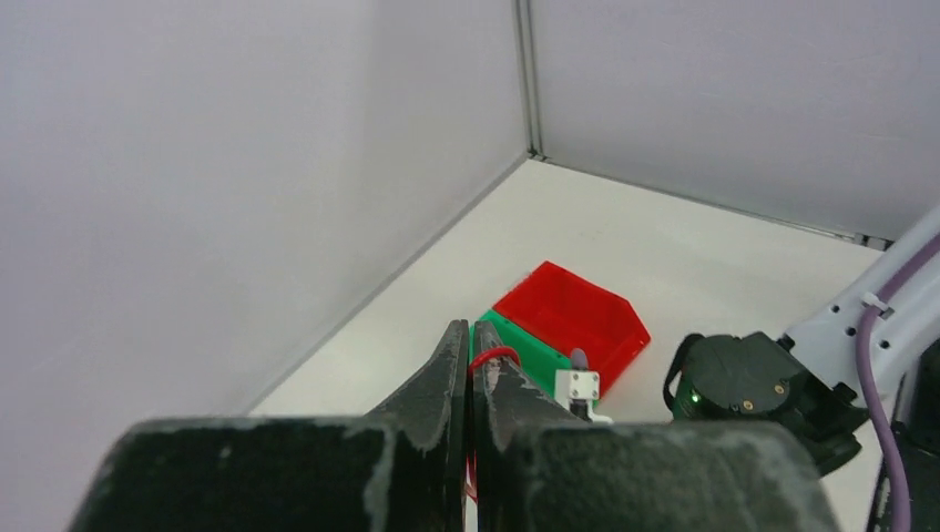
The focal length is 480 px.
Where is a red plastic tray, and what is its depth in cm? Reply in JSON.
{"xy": [565, 310], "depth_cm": 72.8}
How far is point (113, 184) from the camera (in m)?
0.50
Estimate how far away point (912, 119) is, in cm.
66.5
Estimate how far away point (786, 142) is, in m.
0.79
